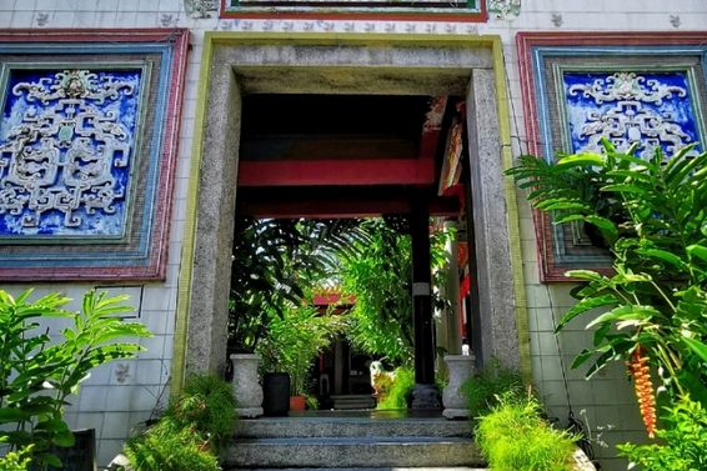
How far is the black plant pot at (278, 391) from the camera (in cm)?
569.9
